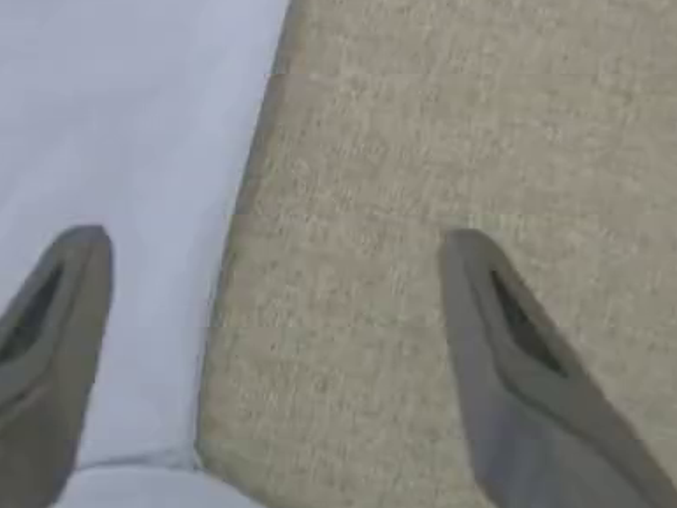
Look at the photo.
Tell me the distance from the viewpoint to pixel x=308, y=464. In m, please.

0.194 m from the camera.

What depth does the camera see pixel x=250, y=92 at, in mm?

It's roughly 203 mm from the lens.

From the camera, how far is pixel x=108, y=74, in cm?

The camera is 20.0 cm from pixel x=108, y=74.

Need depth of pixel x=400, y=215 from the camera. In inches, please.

The camera is 8.0 in from pixel x=400, y=215.

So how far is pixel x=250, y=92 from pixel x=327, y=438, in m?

I get 0.080 m.

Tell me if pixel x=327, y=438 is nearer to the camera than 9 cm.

No.

